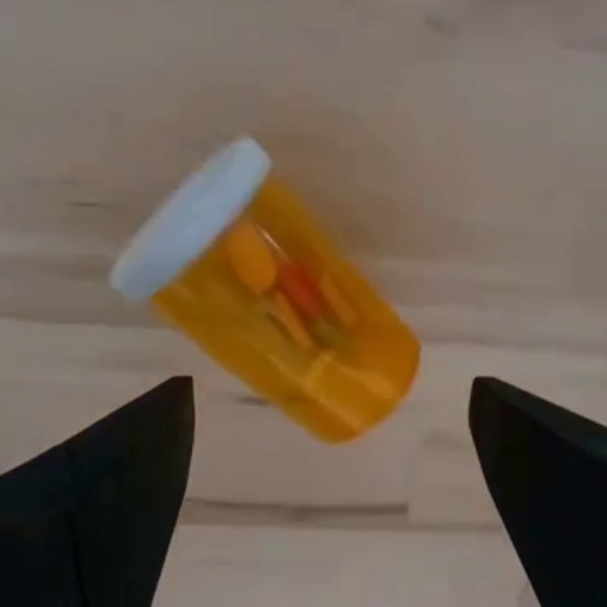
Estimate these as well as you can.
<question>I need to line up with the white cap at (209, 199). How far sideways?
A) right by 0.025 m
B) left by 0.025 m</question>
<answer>B</answer>
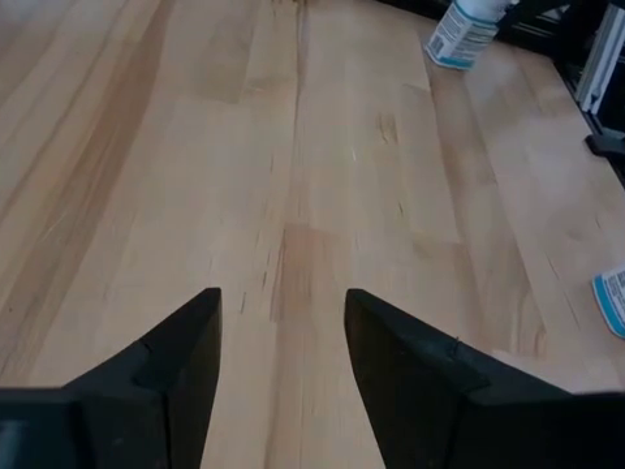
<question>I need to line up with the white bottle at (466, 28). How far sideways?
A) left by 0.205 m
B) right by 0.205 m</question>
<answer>B</answer>
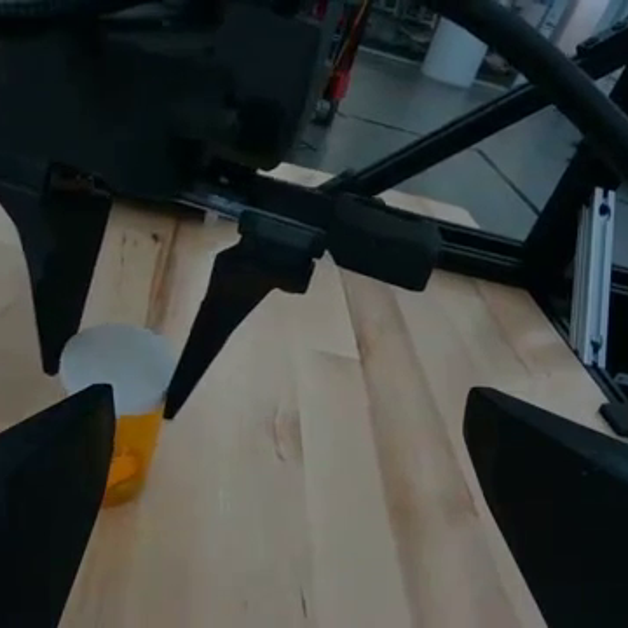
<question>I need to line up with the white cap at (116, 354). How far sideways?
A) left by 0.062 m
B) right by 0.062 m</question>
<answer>A</answer>
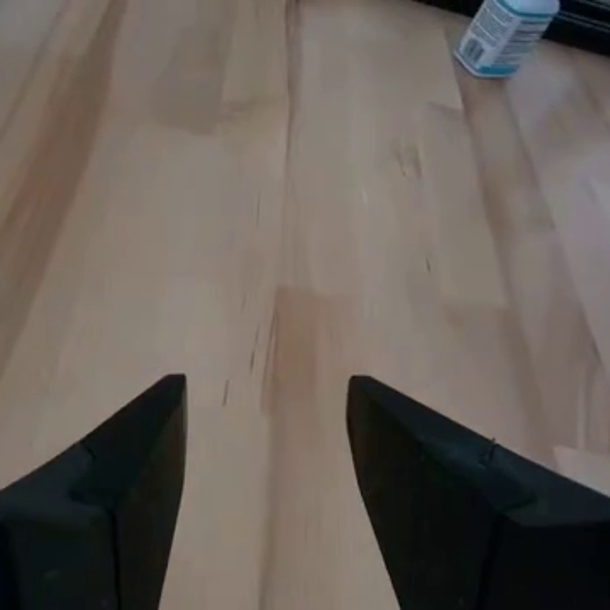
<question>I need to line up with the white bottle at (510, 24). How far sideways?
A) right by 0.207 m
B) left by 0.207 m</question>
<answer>A</answer>
